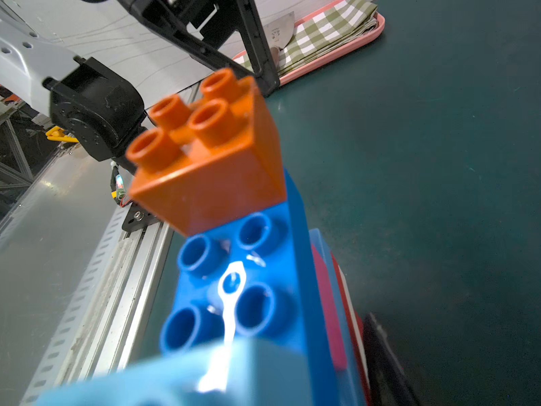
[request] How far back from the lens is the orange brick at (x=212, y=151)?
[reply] I'd say 6.2 centimetres.
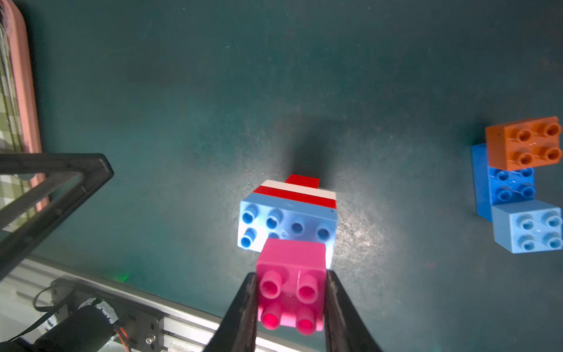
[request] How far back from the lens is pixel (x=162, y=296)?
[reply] I'd say 29.2 centimetres.
